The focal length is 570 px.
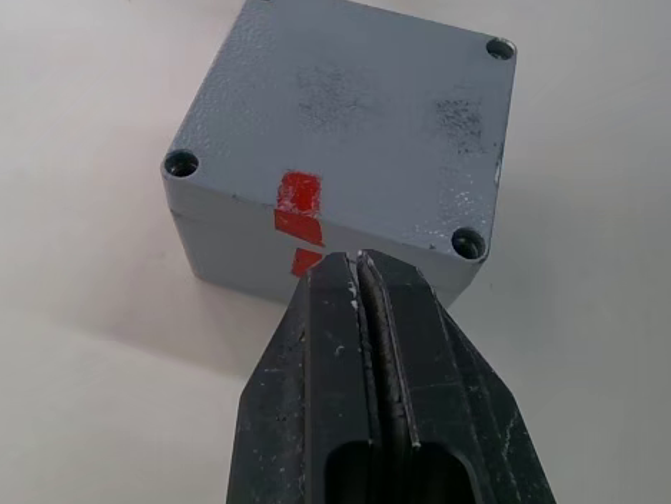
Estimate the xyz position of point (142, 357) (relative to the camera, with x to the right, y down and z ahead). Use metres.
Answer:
(-0.056, 0.030, 0.161)

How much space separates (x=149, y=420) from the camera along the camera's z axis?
0.504ft

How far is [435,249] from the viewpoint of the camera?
0.125 metres

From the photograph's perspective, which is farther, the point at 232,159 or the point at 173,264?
the point at 173,264

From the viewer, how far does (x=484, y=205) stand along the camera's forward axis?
13.1 cm

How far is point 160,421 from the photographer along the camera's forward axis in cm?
15.4

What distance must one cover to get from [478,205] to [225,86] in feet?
0.225

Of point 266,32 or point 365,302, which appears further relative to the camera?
point 266,32

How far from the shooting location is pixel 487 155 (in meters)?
0.138

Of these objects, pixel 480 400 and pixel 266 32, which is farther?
pixel 266 32

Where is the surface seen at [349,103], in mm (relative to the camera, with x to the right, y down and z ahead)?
(4, -37, 141)

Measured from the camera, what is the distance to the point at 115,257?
174mm

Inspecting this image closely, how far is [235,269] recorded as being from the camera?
0.158m

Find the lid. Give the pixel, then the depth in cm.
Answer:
[372,120], 14.0 cm

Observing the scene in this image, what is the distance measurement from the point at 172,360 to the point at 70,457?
36mm

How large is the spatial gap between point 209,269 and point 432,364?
10.7cm

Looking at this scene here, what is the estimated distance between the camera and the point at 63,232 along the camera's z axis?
0.573 ft

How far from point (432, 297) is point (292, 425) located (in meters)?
0.026
